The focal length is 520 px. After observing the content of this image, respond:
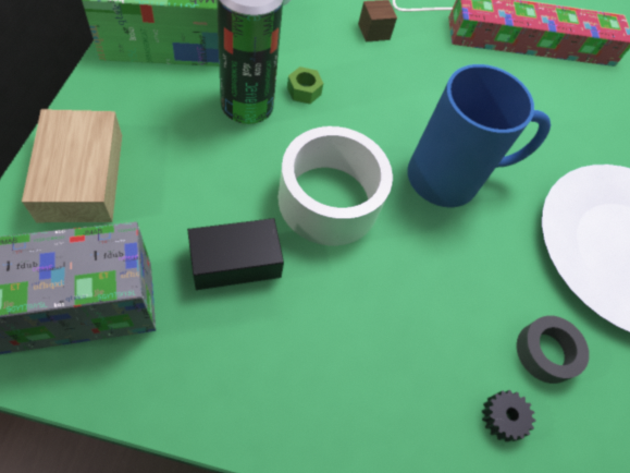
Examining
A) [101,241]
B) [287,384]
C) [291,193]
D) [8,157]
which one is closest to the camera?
[101,241]

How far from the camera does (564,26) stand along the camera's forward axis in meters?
0.595

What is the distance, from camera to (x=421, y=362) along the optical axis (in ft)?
1.372

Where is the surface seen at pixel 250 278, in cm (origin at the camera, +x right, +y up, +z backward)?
(-5.3, -3.5, -42.4)

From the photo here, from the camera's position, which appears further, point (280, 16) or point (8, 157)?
point (8, 157)

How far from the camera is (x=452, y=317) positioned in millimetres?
441

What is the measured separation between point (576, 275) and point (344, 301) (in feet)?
0.698

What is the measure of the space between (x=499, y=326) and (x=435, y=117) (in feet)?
0.613

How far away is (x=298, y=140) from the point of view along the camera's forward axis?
45.0 cm

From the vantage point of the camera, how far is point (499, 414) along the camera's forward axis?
0.391 m

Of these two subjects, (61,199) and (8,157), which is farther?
(8,157)

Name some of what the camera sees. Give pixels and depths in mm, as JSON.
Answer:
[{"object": "block", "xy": [377, 20], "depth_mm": 569}, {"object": "box", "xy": [539, 29], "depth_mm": 588}, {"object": "mug", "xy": [468, 145], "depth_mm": 420}]

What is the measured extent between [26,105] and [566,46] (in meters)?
0.854

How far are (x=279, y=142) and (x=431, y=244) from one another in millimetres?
177

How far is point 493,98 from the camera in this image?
45.8 cm

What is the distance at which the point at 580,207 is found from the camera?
1.670 feet

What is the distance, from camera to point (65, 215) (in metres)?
0.425

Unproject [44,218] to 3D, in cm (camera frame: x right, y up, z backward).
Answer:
(-22.5, 1.5, -42.7)
